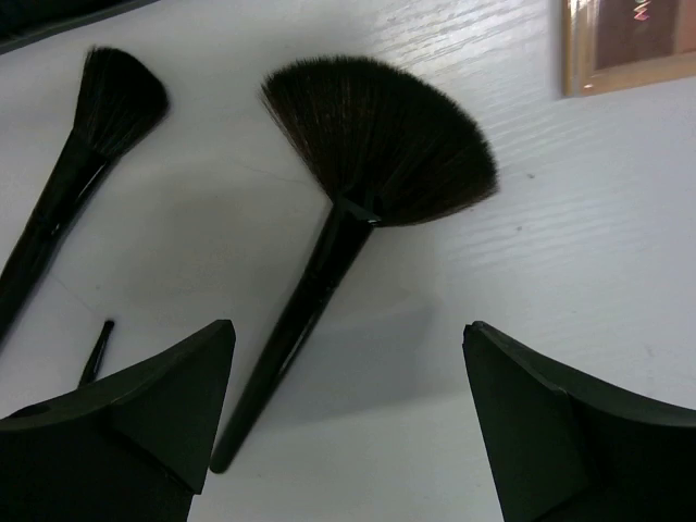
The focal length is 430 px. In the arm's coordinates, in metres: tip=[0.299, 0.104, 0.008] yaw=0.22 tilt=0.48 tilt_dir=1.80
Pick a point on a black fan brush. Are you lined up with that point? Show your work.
Black fan brush: at (397, 157)
Going straight down, the gripper lands at: (348, 292)
Error right in the picture ≈ 0.018 m
Error up in the picture ≈ 0.056 m
Picture right, in the arm's axes = (cos(yaw), sin(yaw)) = (cos(0.22), sin(0.22)) = (0.976, 0.218)
Picture up, in the arm's axes = (-sin(yaw), cos(yaw)) = (-0.218, 0.976)
Move = error right · picture right + error up · picture up = 0.018 · (0.976, 0.218) + 0.056 · (-0.218, 0.976) = (0.005, 0.059) m
Target = tip + move = (0.299, 0.104) + (0.005, 0.059) = (0.304, 0.163) m
Distance to move = √(0.005² + 0.059²) = 0.059 m
Lined up (within 0.02 m)? 0.059 ≥ 0.02, so no
